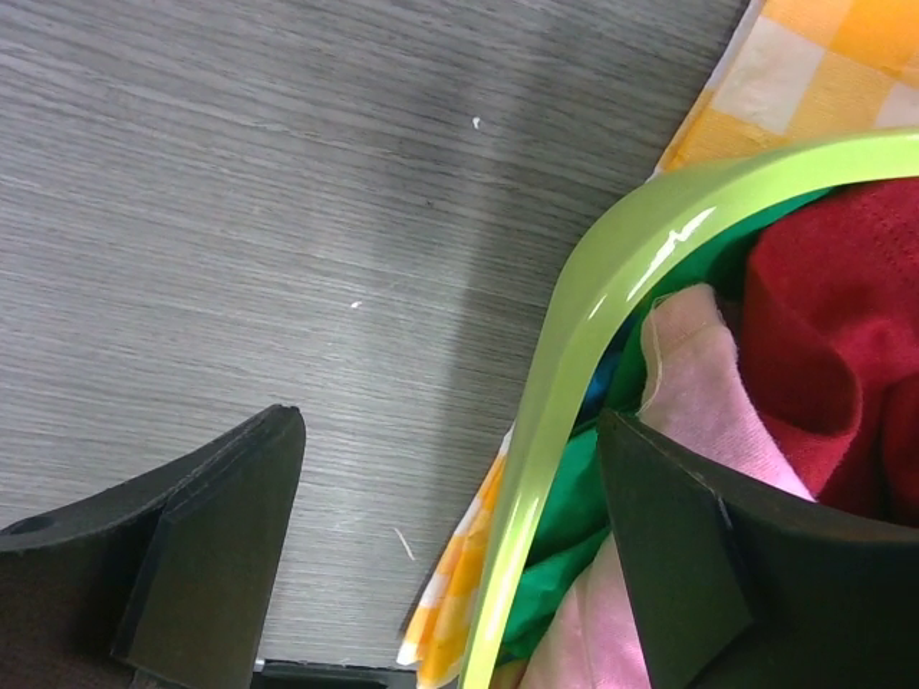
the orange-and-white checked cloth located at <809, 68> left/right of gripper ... Right
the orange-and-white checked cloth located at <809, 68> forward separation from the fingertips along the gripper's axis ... 3.4in
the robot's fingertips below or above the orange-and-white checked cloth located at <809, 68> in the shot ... Below
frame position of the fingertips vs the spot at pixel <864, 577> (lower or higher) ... Higher
